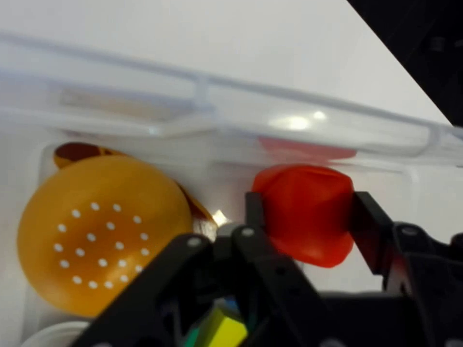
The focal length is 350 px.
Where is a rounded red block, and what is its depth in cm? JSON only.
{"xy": [306, 219], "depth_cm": 15.7}
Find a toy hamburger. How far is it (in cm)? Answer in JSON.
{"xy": [100, 231], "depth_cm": 14.0}
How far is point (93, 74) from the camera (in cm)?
6.3
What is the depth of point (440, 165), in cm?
14.7
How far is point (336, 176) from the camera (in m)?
0.161
